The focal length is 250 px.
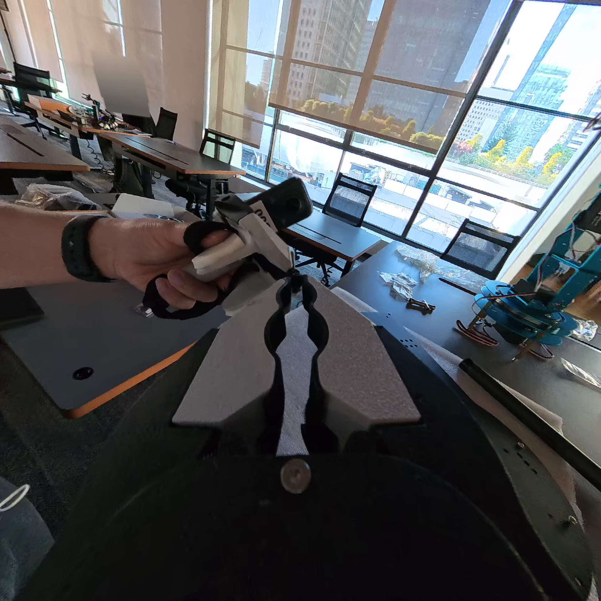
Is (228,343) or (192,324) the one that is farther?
(192,324)

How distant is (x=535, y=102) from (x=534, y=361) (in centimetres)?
348.5

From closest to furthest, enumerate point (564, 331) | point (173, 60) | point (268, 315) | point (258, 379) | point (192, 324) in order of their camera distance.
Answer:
point (258, 379), point (268, 315), point (564, 331), point (192, 324), point (173, 60)

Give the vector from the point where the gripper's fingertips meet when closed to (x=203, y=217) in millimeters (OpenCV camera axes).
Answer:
(-1108, -939, 2735)

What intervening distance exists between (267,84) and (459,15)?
2.39m

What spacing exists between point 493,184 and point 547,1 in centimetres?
145.5

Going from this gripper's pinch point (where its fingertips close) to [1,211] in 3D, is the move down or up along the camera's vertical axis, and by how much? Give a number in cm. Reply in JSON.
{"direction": "up", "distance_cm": 6.5}

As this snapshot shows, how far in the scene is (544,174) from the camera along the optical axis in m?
2.62

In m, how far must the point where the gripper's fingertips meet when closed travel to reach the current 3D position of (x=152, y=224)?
0.14

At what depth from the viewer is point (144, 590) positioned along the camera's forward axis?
0.04m

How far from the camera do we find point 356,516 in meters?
0.04

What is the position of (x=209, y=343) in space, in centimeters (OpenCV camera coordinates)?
(-3.2, 1.5, 8.8)

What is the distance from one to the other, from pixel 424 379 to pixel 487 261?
263.8cm

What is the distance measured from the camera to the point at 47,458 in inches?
38.04

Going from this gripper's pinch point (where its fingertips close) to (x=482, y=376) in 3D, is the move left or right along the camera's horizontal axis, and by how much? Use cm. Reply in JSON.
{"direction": "right", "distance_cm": 21.7}

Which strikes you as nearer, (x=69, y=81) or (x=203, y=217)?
(x=203, y=217)

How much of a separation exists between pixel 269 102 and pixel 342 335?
15.529 ft

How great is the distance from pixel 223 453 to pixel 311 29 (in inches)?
182.18

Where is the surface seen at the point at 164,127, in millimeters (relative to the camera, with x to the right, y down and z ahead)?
(-2049, -2610, 3799)

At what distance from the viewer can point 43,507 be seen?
2.826ft

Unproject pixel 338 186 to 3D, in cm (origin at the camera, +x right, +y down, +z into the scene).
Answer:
(39.7, -120.1, 265.4)

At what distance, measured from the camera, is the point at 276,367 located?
0.08m

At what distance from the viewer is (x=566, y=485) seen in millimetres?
225

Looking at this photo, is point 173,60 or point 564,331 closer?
point 564,331

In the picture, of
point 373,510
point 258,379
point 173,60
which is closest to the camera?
point 373,510

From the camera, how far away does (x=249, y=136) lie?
13.526 ft

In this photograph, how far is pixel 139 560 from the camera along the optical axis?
4.0cm
